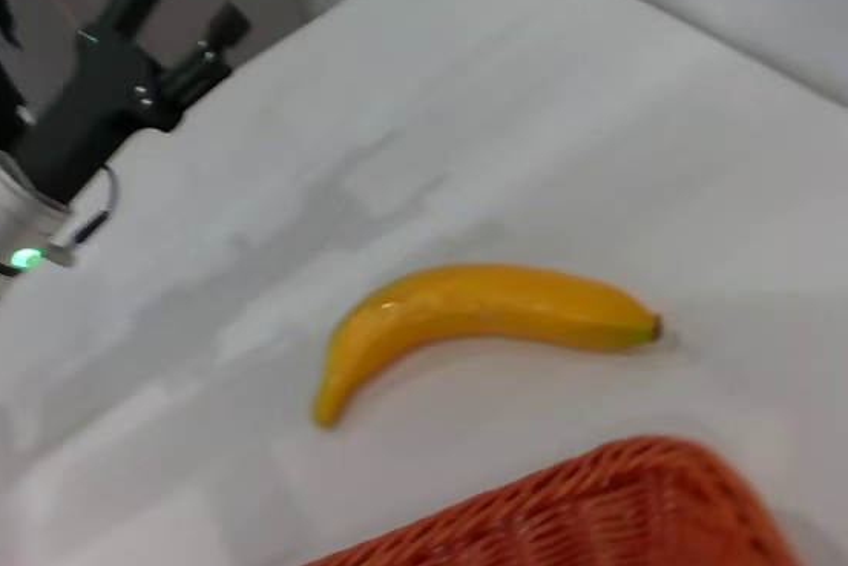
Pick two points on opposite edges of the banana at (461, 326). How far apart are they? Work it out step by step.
Physical size: about 15.9 cm
Edges: (324, 362), (613, 287)
Apparent size = sqrt((613 - 324)^2 + (362 - 287)^2) = 299 px
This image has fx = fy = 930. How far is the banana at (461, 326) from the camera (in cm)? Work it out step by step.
Depth = focal length * physical size / apparent size = 930 * 15.9 / 299 = 49.5 cm
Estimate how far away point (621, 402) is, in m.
0.457
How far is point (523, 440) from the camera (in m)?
0.461
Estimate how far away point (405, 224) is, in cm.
59.7
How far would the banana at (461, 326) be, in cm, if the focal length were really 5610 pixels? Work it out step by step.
Depth = focal length * physical size / apparent size = 5610 * 15.9 / 299 = 298.3 cm
